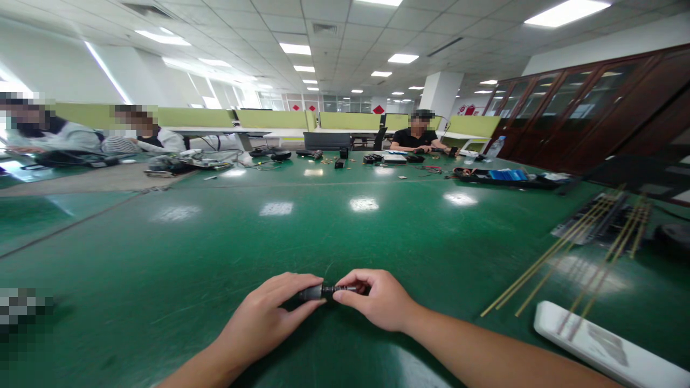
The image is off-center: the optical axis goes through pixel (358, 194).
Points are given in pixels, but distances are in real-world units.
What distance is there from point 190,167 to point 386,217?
107.7 centimetres

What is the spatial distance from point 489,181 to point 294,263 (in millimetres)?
980

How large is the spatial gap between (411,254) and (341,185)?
1.606 feet

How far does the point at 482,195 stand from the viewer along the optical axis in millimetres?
711

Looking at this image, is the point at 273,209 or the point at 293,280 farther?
the point at 273,209

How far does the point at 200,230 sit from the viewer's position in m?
0.445

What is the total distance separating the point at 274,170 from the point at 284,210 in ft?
1.661

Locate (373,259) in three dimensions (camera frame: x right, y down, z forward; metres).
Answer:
(0.034, 0.193, 0.373)

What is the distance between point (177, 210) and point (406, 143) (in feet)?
5.764

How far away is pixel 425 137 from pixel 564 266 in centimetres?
164.7

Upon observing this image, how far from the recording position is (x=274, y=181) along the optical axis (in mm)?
794

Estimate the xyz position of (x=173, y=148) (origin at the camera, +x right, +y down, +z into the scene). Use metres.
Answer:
(-1.736, -0.577, 1.569)

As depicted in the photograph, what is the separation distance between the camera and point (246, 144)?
154.52 inches

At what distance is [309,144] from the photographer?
1.566 m

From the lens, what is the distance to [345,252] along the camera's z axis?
39.2cm

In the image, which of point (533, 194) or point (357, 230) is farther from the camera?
point (533, 194)

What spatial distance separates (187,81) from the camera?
6359 millimetres

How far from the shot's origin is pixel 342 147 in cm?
114.2

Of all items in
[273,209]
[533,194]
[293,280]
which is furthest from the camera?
[533,194]

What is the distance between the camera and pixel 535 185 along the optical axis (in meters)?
0.823

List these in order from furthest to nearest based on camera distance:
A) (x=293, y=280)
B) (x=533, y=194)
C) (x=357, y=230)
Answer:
1. (x=533, y=194)
2. (x=357, y=230)
3. (x=293, y=280)

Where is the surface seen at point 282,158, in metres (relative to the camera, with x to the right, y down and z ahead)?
(-0.497, -0.316, 1.093)

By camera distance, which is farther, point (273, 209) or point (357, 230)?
point (273, 209)
